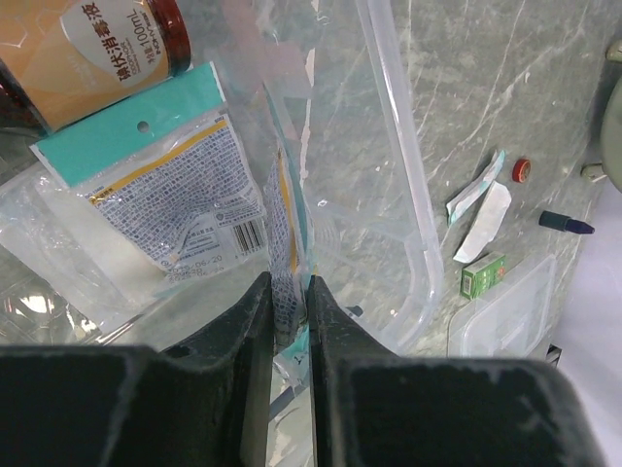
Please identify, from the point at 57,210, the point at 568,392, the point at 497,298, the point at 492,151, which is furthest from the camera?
the point at 497,298

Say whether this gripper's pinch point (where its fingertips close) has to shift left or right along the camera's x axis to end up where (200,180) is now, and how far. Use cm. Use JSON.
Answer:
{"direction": "left", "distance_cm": 5.1}

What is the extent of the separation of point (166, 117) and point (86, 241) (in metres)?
0.07

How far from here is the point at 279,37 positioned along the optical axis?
20.8 centimetres

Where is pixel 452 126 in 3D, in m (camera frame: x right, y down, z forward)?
(0.121, -0.093, 0.322)

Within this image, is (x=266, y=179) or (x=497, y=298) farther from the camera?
(x=497, y=298)

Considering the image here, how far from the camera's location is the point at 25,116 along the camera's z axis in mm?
122

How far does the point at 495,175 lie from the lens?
0.37 metres

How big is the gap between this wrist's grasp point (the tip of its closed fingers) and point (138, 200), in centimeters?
8.3

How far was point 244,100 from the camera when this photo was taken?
206 millimetres

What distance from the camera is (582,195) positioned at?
1.826 feet

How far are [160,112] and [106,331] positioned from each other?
12.0 cm

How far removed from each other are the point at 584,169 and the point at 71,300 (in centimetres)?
61.4

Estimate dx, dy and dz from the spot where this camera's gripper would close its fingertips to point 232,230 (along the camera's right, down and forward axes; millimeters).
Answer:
(-39, -22, 39)

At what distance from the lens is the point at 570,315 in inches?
28.25

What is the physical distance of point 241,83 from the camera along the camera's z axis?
0.20 m

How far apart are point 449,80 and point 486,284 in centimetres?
22.1

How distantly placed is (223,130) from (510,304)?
40.8 centimetres

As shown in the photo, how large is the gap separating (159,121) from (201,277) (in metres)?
0.07

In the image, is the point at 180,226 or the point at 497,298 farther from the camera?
the point at 497,298

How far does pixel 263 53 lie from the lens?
20.5cm

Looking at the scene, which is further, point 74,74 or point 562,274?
point 562,274

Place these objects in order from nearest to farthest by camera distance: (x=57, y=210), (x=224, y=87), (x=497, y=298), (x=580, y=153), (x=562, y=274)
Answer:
(x=57, y=210)
(x=224, y=87)
(x=497, y=298)
(x=580, y=153)
(x=562, y=274)

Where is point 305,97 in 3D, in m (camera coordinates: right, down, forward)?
(-0.003, -0.084, 0.230)

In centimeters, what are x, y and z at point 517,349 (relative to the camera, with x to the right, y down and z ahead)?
(28.2, 15.4, 51.1)

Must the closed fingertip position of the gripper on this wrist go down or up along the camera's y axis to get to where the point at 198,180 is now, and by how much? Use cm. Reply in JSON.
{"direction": "up", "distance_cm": 4.4}

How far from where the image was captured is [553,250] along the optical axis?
0.56 meters
